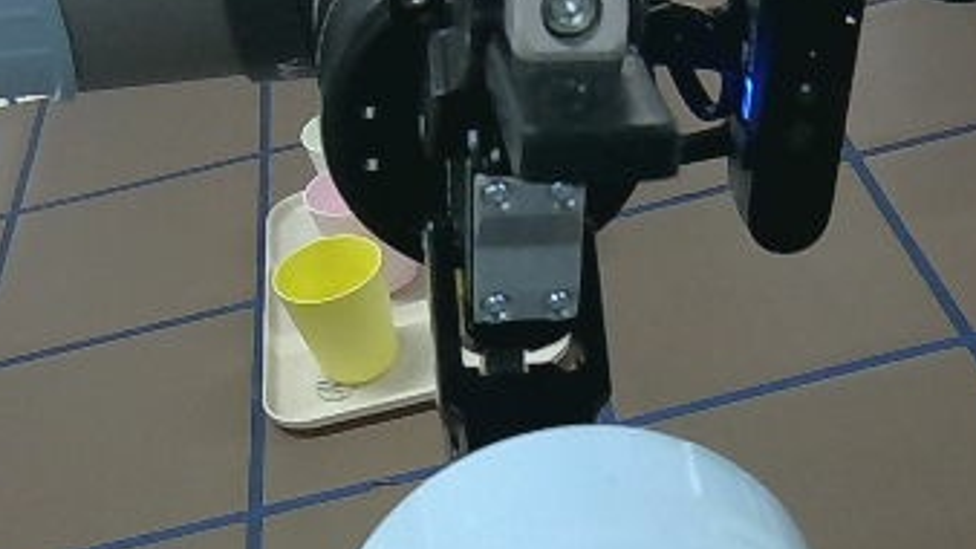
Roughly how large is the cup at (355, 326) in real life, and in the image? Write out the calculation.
Actual size: about 10.1 cm
Edges: (315, 245), (379, 374)
Size in pixels = sqrt((379 - 315)^2 + (374 - 245)^2) = 144 px
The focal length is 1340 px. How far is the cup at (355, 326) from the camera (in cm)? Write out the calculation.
Distance = focal length * actual size / size in pixels = 1340 * 10.1 / 144 = 94.0 cm
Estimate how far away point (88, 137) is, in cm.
132.7
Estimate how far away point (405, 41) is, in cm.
32.6
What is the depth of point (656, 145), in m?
0.267
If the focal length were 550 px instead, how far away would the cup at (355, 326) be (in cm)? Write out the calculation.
Distance = focal length * actual size / size in pixels = 550 * 10.1 / 144 = 38.6 cm
